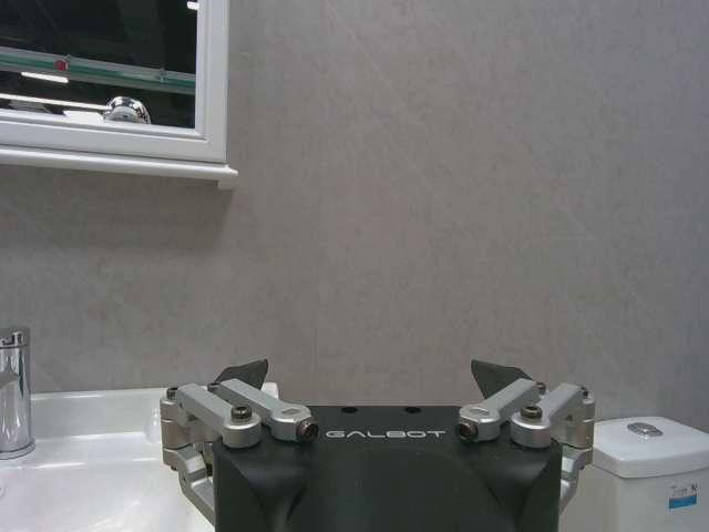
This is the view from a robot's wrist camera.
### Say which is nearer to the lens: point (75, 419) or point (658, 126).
point (75, 419)

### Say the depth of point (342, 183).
84.2cm

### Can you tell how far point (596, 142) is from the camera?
102.2cm

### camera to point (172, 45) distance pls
67.8cm

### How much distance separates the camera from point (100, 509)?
59.8cm

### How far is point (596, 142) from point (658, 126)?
20.4cm

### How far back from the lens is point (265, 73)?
79.3cm

